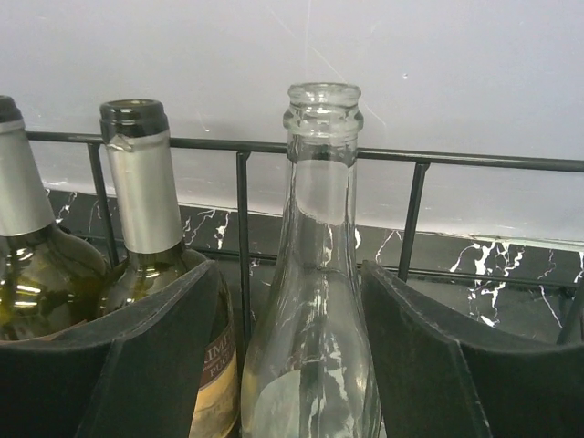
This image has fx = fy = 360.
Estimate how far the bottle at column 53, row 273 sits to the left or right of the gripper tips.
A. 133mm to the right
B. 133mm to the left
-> B
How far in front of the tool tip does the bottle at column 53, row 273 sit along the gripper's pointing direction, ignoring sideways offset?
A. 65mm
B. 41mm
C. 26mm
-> C
